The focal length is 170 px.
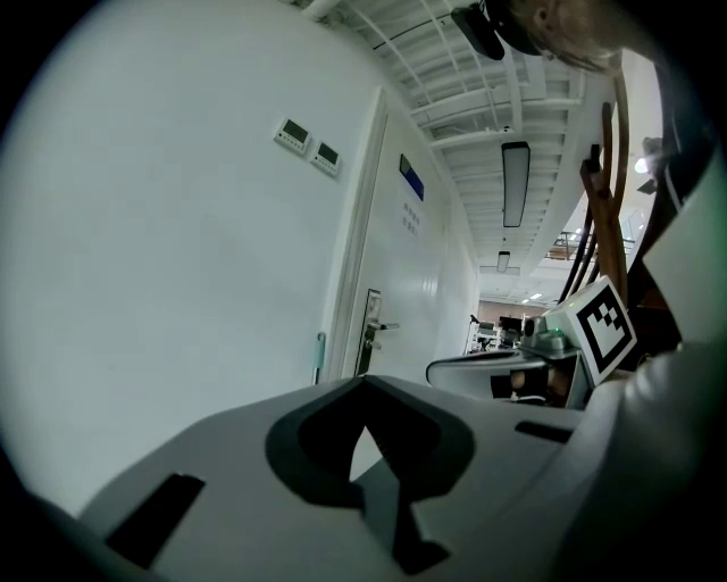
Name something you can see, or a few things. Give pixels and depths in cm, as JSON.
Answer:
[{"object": "door", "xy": [398, 285], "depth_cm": 78.7}, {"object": "mop", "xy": [320, 356], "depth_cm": 46.5}]

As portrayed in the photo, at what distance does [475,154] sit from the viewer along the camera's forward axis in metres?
1.215

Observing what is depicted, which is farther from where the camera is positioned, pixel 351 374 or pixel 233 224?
pixel 351 374

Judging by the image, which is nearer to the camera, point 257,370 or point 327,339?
point 257,370

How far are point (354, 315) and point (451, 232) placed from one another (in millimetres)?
1415

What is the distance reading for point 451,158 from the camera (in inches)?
54.08

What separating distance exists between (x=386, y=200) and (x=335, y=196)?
277 millimetres

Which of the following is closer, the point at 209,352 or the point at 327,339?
the point at 209,352

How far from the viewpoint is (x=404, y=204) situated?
77.5 centimetres

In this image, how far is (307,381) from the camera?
1.473 ft

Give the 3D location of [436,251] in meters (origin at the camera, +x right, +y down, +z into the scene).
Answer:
(0.529, -0.287, 1.177)

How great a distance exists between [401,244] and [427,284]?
0.428 m

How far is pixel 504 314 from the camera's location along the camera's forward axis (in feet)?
18.908

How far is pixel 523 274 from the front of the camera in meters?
3.689

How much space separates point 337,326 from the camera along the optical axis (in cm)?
50.3

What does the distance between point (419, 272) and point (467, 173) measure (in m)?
1.533

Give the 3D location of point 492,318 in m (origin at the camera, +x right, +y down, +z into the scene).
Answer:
(5.166, 1.121, 5.929)

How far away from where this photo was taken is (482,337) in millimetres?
5650
